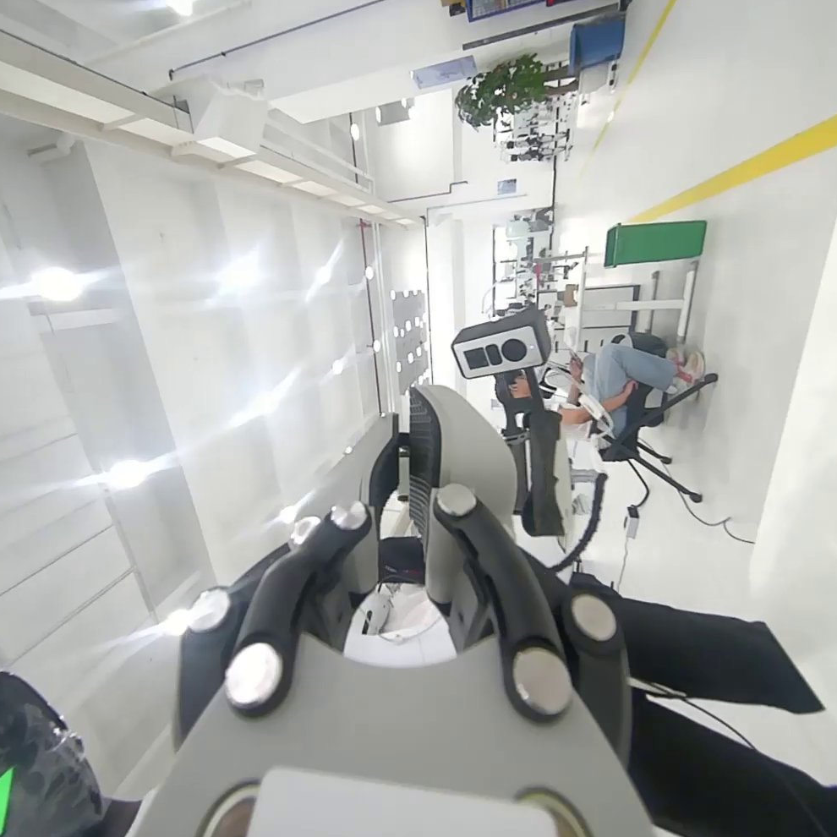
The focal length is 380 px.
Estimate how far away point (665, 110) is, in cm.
281.9
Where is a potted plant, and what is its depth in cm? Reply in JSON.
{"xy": [513, 86], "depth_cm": 462.6}
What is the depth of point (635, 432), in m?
2.210
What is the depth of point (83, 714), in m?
3.165
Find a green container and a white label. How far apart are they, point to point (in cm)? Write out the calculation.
Green container: at (656, 242), depth ≈ 221.3 cm
White label: at (318, 828), depth ≈ 4.5 cm
Offset across the image ≈ 183.2 cm
Depth offset = 221.3 − 4.5 = 216.8 cm
Distance = √(offset across the image² + depth offset²) = √(183.2² + 216.8²) = 283.8 cm
